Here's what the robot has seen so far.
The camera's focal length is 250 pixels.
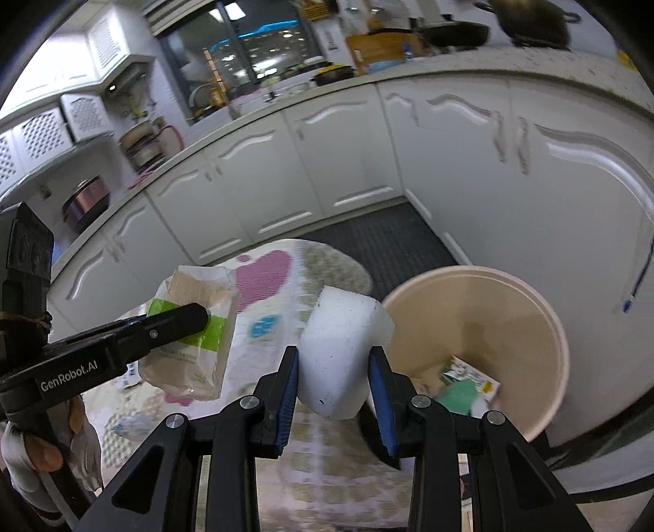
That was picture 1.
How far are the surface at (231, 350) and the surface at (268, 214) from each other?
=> About 121.7 centimeters.
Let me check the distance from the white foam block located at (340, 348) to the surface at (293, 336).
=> About 16.7 centimeters.
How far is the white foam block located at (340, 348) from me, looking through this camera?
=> About 10.7 centimeters.
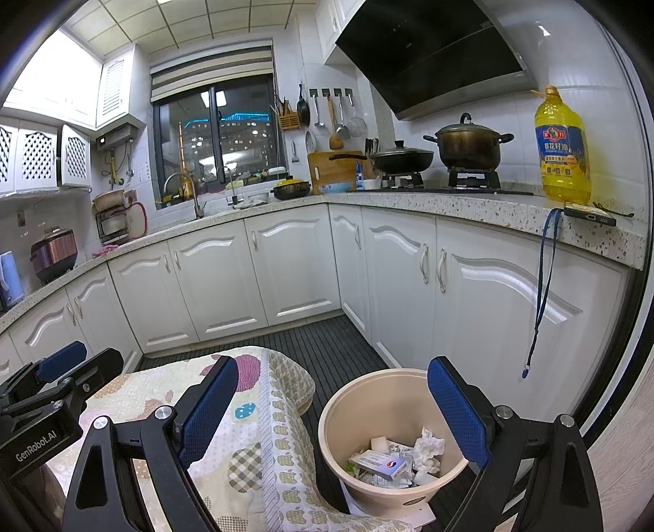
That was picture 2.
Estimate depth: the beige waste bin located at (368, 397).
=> About 47.9 centimeters.
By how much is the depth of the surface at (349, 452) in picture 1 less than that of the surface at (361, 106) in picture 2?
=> 122.1 centimeters.
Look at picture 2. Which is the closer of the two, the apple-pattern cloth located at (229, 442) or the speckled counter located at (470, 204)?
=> The apple-pattern cloth.
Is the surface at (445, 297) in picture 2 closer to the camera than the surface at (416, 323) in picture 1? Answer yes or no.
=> No.
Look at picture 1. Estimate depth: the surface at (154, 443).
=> About 5.1 centimeters.
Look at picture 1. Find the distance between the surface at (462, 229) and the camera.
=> About 72.1 centimeters.
